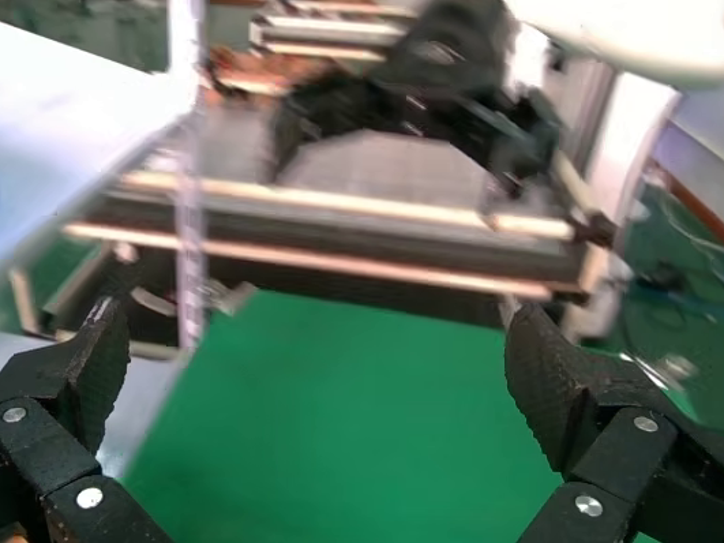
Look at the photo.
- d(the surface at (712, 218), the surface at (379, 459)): 3.29 m
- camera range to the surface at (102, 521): 0.08 m
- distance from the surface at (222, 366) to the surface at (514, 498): 0.34 m
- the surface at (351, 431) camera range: 0.62 m
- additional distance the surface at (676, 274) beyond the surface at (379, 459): 2.23 m
